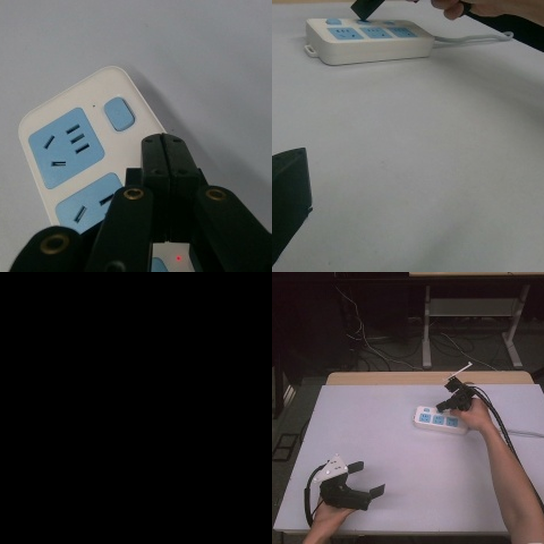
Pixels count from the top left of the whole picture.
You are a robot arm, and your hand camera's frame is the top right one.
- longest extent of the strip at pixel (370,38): 0.17 m
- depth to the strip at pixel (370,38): 0.30 m
